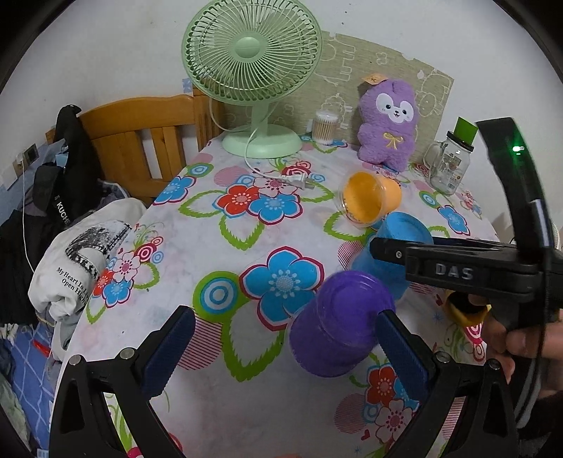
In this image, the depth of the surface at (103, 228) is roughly 0.37 metres.
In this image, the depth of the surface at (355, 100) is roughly 0.42 metres.
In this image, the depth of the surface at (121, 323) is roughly 0.17 metres.
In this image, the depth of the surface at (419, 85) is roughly 0.34 metres.
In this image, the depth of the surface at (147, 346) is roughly 0.07 metres.
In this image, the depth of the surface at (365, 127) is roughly 0.40 metres.
